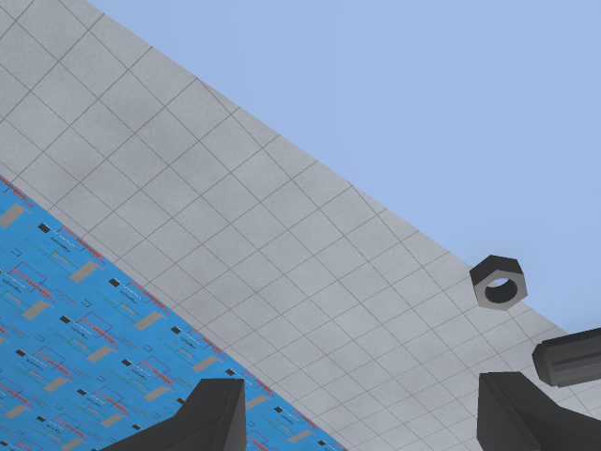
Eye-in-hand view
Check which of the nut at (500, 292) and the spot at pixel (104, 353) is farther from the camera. The spot at pixel (104, 353)
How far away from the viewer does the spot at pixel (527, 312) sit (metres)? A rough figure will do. 0.18 m
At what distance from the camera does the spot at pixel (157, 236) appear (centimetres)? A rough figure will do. 17 cm
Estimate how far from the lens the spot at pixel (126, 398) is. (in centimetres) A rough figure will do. 134 cm
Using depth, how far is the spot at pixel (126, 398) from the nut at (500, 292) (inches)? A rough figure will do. 53 in
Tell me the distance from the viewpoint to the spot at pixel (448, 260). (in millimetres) 170 mm
